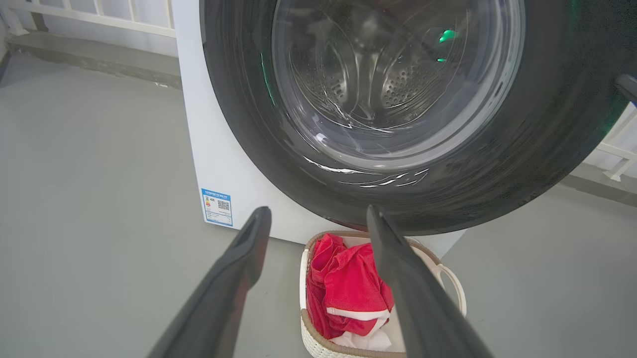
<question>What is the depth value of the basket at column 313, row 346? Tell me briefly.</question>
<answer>That's 405 mm.</answer>
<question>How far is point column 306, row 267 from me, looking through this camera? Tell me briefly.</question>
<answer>Its depth is about 448 mm.</answer>
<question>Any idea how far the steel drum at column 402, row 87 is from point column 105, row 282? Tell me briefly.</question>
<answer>roughly 733 mm</answer>
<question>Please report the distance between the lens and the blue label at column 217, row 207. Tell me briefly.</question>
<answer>Somewhere near 612 mm.</answer>
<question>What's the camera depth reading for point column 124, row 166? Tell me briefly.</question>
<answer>It's 789 mm away.</answer>
